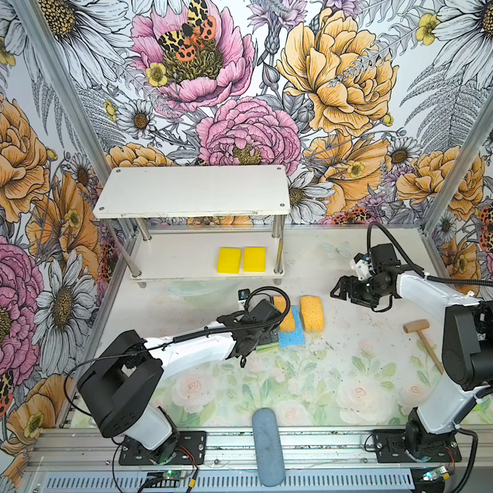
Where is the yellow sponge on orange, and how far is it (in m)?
(229, 258), 1.042 m
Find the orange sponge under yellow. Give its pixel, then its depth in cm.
(312, 307), 97.7 cm
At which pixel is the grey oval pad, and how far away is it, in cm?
(269, 452), 71.7 cm
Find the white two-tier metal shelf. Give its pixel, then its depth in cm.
(163, 222), 128.1 cm
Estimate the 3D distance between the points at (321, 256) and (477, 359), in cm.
70.6
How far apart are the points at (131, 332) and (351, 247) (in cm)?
89.7
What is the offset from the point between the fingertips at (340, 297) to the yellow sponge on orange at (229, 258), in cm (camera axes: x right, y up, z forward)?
-35.3, 11.9, 8.6
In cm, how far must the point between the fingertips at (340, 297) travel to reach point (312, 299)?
9.0
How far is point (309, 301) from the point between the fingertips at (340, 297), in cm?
9.8
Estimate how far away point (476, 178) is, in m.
1.011
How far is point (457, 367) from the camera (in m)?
0.509
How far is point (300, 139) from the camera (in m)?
1.011
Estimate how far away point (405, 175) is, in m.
1.118
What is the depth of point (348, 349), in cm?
92.7
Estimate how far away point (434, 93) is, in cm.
90.6
